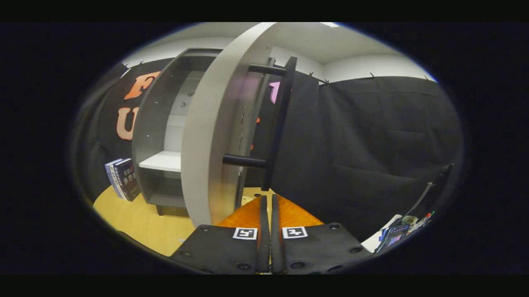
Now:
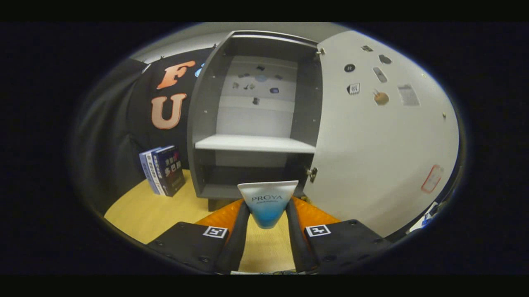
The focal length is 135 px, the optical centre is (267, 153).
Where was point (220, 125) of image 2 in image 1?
[167, 143]
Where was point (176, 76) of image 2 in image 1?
[142, 88]
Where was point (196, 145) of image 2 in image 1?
[139, 164]
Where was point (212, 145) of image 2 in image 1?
[149, 166]
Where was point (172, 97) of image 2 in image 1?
[134, 109]
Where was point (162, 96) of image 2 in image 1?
[126, 107]
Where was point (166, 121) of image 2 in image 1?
[128, 132]
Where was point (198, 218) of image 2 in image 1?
[147, 221]
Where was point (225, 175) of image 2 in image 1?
[169, 187]
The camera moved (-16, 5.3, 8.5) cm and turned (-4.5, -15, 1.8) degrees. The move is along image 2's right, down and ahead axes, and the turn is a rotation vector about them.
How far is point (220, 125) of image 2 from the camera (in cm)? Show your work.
Match in image 1: (167, 143)
Lens distortion: too large to triangulate
Depth by eye ~ 71.3 cm
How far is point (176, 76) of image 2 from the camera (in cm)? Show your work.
Match in image 1: (142, 88)
Lens distortion: too large to triangulate
Depth by eye ~ 67.0 cm
